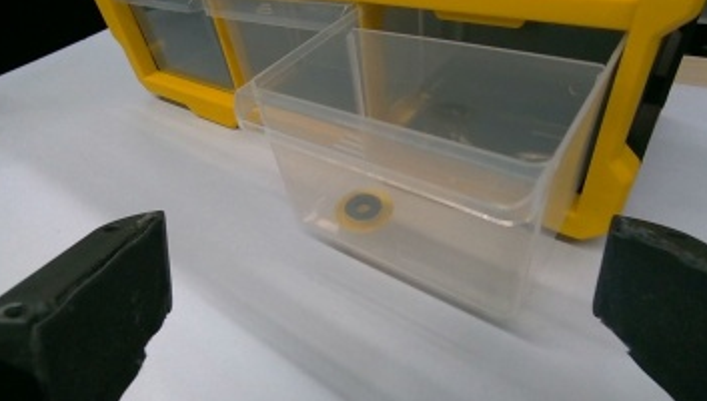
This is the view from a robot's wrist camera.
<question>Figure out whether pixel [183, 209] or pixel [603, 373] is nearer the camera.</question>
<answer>pixel [603, 373]</answer>
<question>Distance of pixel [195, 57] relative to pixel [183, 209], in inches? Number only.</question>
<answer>5.2</answer>
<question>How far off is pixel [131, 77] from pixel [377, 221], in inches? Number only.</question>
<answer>15.3</answer>
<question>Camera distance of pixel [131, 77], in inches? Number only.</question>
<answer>17.7</answer>
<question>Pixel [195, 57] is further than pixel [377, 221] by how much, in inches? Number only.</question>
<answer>6.0</answer>
